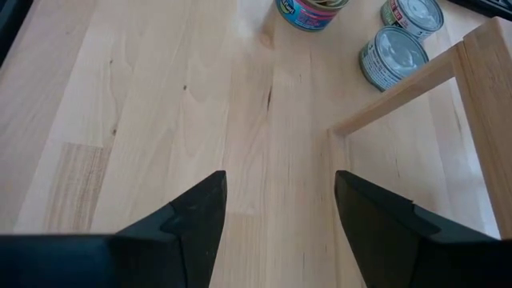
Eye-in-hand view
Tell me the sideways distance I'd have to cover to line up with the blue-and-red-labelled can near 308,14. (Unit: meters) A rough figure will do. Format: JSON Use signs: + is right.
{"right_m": 0.05}
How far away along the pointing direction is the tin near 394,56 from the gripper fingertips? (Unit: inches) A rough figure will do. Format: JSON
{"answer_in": 9}
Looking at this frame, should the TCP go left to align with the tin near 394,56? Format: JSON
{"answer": false}
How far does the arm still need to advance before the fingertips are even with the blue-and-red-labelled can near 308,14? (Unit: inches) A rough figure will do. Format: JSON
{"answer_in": 10}
